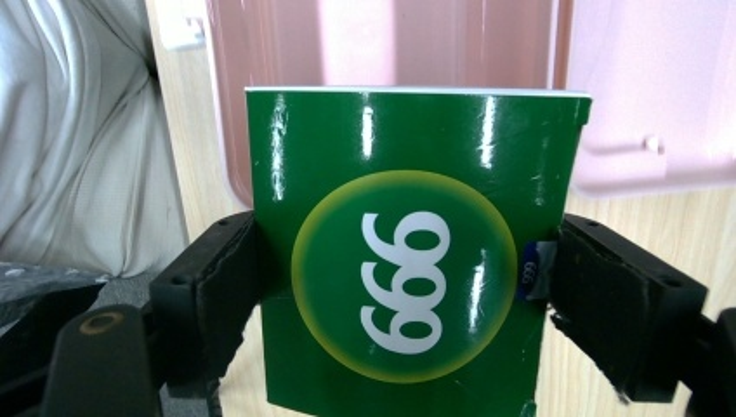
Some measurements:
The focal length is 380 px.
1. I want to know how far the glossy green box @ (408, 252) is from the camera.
about 85 mm
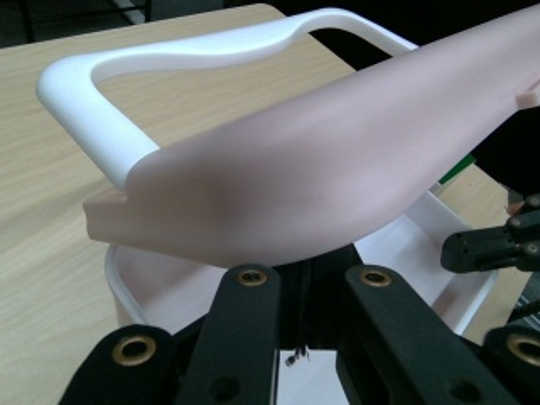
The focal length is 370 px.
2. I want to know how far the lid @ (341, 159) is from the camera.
about 75 mm
